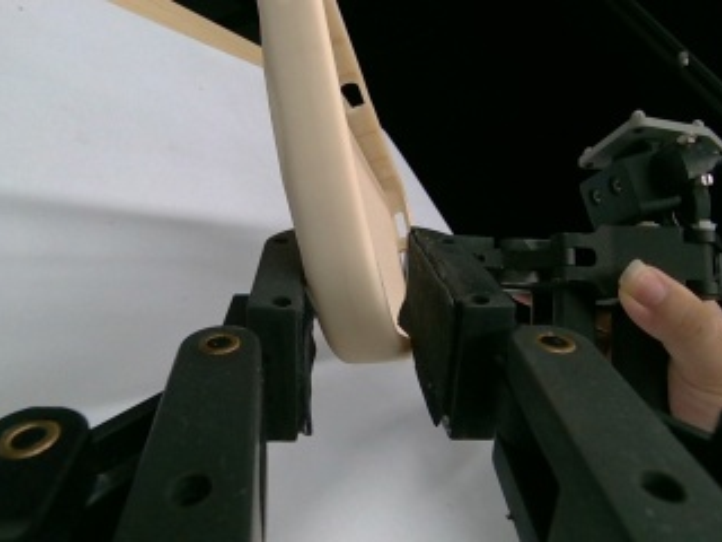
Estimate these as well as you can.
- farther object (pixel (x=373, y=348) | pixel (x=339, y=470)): pixel (x=339, y=470)
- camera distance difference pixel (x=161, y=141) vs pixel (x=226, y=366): 8.3 inches
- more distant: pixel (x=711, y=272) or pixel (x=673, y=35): pixel (x=673, y=35)
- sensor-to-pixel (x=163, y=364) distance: 7.7 inches
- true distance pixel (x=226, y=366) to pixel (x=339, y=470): 7.3 inches
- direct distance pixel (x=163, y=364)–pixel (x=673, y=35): 44.6 inches
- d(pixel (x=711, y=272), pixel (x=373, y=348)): 7.4 inches
